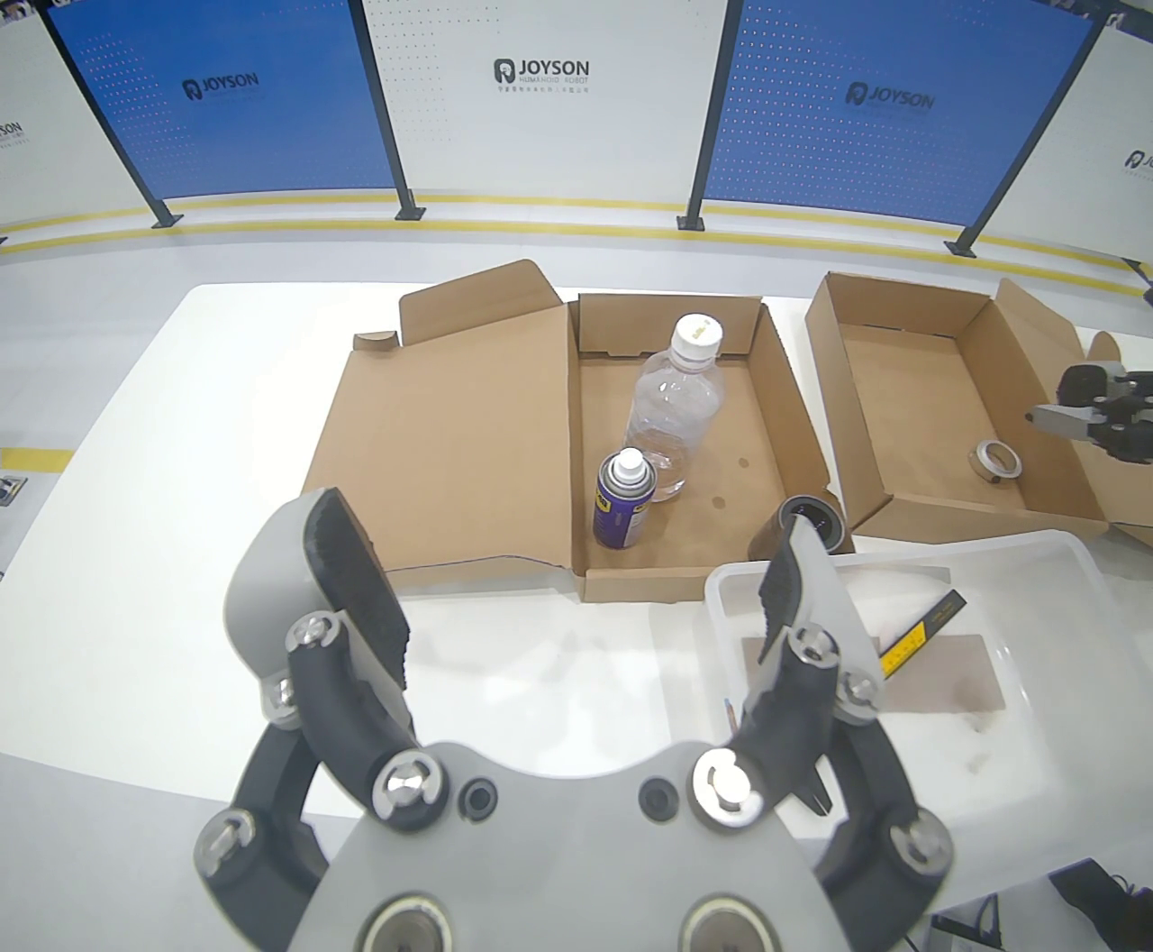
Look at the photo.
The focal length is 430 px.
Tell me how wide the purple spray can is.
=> The span of the purple spray can from edge to edge is 4.2 centimetres.
